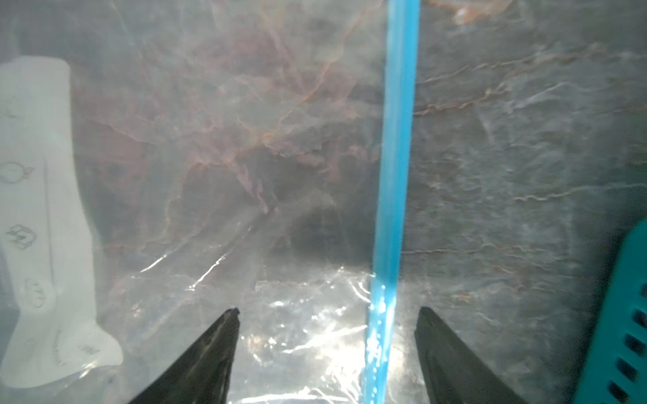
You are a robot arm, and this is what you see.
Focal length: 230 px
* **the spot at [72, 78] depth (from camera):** 10 cm.
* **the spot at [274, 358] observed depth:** 12 cm.
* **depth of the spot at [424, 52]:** 10 cm.
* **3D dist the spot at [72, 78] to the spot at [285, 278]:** 13 cm.
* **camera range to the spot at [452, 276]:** 11 cm.
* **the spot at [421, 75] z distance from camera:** 10 cm.
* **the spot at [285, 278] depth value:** 11 cm.
